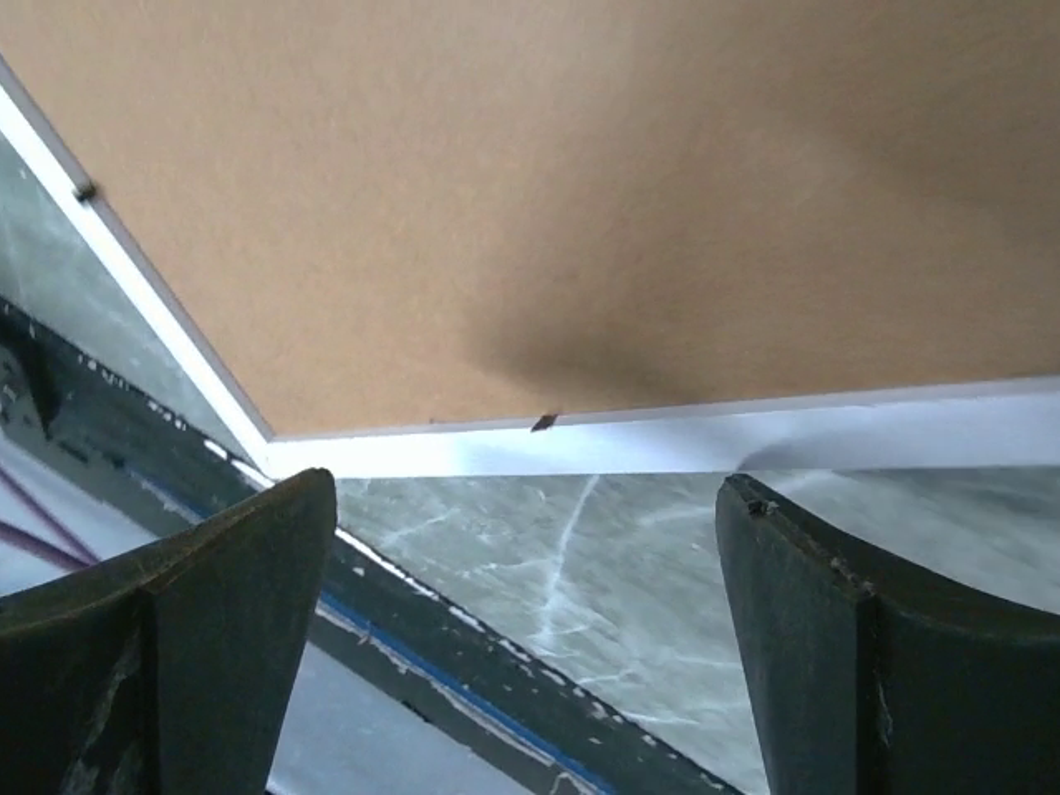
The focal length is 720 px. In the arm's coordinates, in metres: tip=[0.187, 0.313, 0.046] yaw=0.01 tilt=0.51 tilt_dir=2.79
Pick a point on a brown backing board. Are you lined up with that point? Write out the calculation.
Brown backing board: pixel (507, 207)
Going straight down, the gripper lands at: (595, 391)
Offset right in the picture ~ -0.022 m
Offset up in the picture ~ 0.043 m
Picture right, in the arm's axes = (cos(yaw), sin(yaw)) = (cos(0.01), sin(0.01)) = (1.000, 0.010)
Picture up, in the arm's axes = (-sin(yaw), cos(yaw)) = (-0.010, 1.000)
Move = offset right * picture right + offset up * picture up = -0.022 * (1.000, 0.010) + 0.043 * (-0.010, 1.000) = (-0.022, 0.043) m
New position = tip + move = (0.187, 0.313) + (-0.022, 0.043) = (0.165, 0.356) m
Length of the move = sqrt((-0.022)**2 + 0.043**2) = 0.048 m
Lined up (within 0.02 m)? 0.048 >= 0.02, so no
